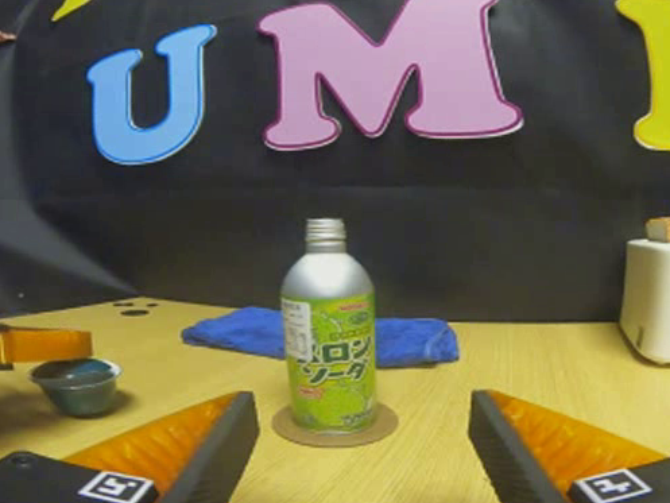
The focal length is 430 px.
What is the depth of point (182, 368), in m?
0.442
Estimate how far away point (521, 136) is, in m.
0.527
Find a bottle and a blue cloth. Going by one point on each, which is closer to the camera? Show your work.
Bottle: pixel (328, 287), depth ~ 28.3 cm
Blue cloth: pixel (418, 341), depth ~ 50.1 cm
Compare the depths: 28.3 < 50.1
Closer to the camera: bottle
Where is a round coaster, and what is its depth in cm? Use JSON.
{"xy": [286, 425], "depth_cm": 32.0}
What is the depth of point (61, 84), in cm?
67.4
